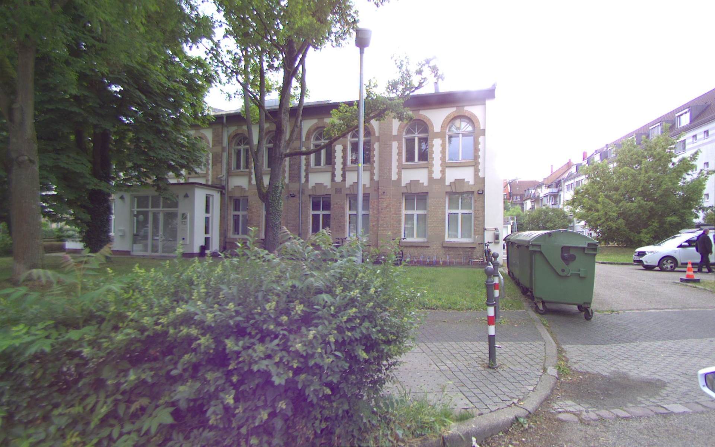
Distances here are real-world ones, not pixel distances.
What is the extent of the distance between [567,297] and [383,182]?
41.0 ft

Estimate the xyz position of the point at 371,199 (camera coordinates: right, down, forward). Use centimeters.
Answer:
(56, -127, 1834)

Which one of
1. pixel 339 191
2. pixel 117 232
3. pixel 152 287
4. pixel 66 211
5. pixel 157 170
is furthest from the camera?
pixel 117 232

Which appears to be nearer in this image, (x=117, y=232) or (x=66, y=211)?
(x=66, y=211)

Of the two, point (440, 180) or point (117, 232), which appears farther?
point (117, 232)

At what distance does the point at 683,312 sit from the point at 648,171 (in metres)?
22.7

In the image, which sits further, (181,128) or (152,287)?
(181,128)

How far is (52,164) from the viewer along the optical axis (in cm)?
1126

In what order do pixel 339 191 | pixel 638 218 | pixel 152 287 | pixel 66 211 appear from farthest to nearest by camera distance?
1. pixel 638 218
2. pixel 339 191
3. pixel 66 211
4. pixel 152 287

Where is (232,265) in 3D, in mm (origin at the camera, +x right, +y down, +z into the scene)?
(-4082, 1193, 11703)

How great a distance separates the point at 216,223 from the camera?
20834mm

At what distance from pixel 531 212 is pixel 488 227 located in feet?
207

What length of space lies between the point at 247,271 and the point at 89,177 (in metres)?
6.13

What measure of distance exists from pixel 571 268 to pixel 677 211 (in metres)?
25.1

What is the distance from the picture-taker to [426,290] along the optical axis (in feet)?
25.4

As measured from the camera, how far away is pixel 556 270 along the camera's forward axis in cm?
627

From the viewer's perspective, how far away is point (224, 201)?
20.9m

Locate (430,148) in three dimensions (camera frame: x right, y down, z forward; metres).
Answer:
(3.34, -3.59, 17.54)

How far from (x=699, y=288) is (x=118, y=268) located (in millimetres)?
15426

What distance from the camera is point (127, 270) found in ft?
32.1

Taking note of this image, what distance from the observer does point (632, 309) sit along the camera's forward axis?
266 inches

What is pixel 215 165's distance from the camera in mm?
21052

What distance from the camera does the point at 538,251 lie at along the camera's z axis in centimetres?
640
